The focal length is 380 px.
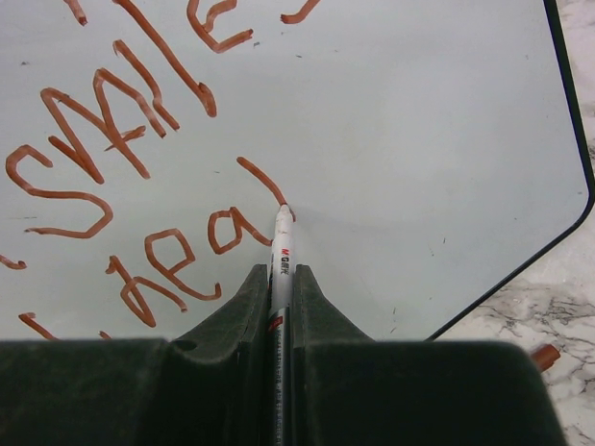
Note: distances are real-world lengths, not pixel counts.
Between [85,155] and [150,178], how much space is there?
0.085 feet

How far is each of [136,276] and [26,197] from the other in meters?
0.057

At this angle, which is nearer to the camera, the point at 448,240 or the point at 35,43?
the point at 35,43

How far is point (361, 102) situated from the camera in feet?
0.557

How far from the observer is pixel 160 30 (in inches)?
5.39

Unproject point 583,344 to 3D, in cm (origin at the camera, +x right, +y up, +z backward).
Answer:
(21.0, -8.9, -27.2)

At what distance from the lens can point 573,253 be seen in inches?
11.06

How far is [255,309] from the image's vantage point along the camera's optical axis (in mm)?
96

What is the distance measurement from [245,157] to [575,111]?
0.630 ft

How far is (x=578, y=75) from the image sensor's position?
0.298m

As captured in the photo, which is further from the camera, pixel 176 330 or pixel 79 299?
pixel 176 330

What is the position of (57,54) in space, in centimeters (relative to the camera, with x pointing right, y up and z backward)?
(-8.5, 6.0, -13.3)

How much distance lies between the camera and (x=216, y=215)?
177mm

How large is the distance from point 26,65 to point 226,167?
3.11 inches

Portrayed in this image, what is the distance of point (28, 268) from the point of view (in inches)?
6.38

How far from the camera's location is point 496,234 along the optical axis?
24.1 centimetres

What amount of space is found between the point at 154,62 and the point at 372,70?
90mm

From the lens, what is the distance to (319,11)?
0.484ft

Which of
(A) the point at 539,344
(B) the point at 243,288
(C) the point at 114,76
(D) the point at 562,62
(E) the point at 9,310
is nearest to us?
(B) the point at 243,288

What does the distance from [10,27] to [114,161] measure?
5.3 centimetres

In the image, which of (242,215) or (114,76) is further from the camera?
(242,215)

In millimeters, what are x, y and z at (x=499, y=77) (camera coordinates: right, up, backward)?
(101, 73, -186)

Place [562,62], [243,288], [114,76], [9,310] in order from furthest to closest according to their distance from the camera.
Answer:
[562,62] > [9,310] > [114,76] > [243,288]
